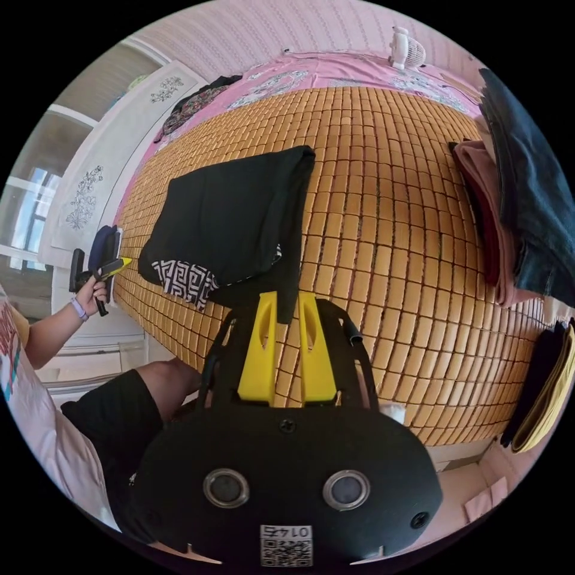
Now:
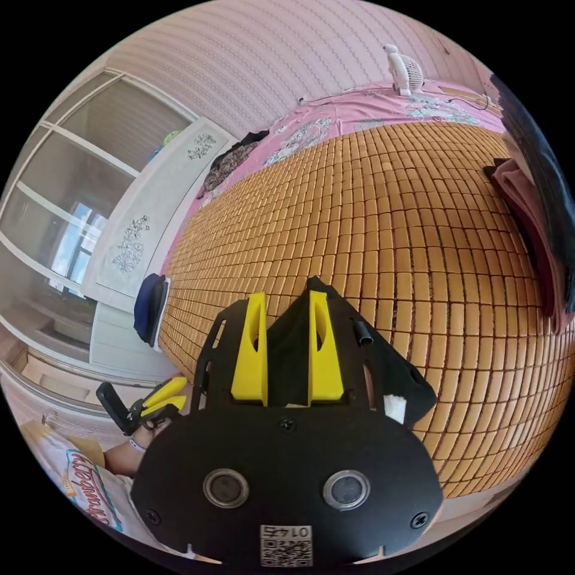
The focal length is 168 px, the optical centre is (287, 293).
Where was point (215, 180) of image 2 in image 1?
[175, 123]
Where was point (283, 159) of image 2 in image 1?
[247, 103]
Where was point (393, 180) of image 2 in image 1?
[347, 133]
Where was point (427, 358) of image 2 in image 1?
[351, 293]
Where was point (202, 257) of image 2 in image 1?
[153, 202]
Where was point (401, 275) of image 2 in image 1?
[333, 217]
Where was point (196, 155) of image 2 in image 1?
[159, 98]
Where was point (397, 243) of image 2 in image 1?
[336, 188]
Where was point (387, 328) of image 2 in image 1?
[314, 263]
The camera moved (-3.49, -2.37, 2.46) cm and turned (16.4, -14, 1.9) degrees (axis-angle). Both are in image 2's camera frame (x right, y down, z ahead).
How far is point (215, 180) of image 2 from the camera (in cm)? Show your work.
Same point in image 1: (175, 123)
Lens distortion: too large to triangulate
Depth by eye ≈ 91.2 cm
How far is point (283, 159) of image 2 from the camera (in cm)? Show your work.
Same point in image 1: (247, 103)
Lens distortion: too large to triangulate
Depth by eye ≈ 52.8 cm
